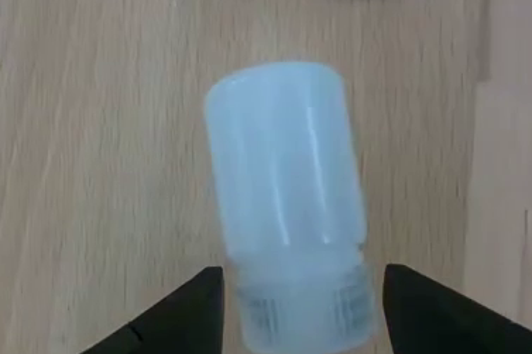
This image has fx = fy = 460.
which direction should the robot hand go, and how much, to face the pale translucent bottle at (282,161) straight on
Left 1 centimetre, up 3 centimetres.
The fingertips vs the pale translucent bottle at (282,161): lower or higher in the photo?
The fingertips are lower in the photo.
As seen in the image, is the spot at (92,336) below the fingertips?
Yes.
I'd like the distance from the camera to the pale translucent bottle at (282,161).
Roughly 11 centimetres.
